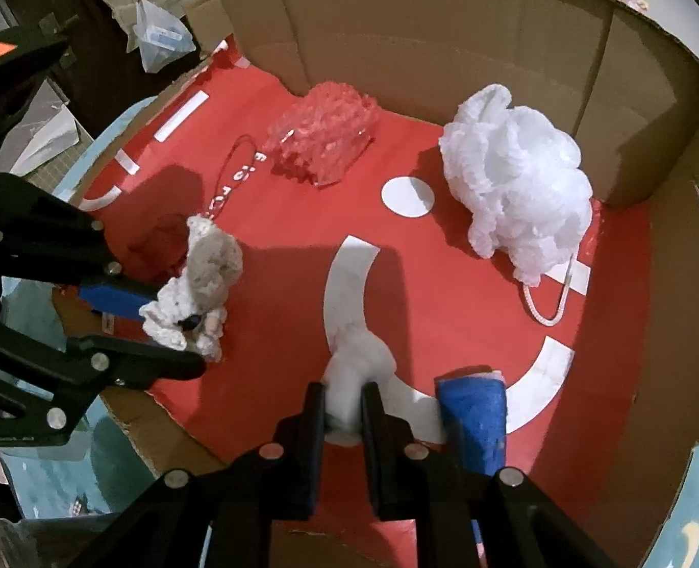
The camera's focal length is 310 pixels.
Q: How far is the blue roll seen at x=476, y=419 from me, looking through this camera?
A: I'd estimate 111 millimeters.
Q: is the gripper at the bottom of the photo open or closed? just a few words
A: mostly closed, around something
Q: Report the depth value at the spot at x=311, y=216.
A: Depth: 184 millimeters.
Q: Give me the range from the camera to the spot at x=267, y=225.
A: Roughly 186 millimeters from the viewpoint.
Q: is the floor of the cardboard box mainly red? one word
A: yes
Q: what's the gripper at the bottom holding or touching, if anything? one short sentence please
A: it's got a small, whitish, lumpy object between its jaws.
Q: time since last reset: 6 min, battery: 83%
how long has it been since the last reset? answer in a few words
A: 6 minutes
